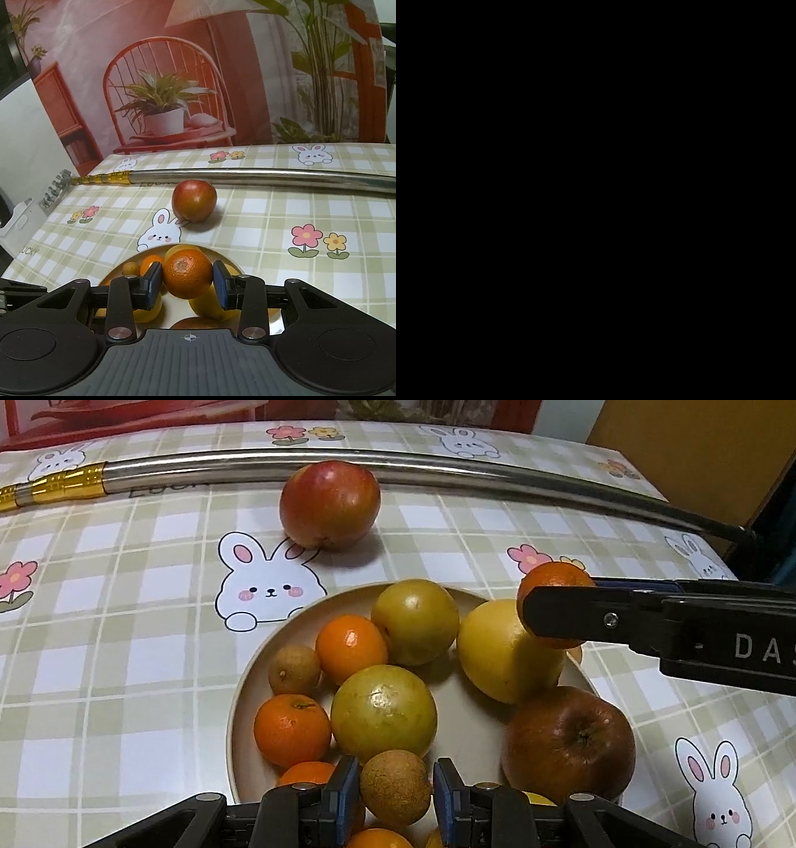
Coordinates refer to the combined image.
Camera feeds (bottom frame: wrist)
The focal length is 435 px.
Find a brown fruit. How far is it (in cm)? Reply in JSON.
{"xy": [397, 788], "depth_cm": 13.9}
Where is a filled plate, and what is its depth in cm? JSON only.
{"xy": [251, 701], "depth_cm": 19.4}
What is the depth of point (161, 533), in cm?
27.9
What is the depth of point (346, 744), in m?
0.182
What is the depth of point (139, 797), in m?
0.175
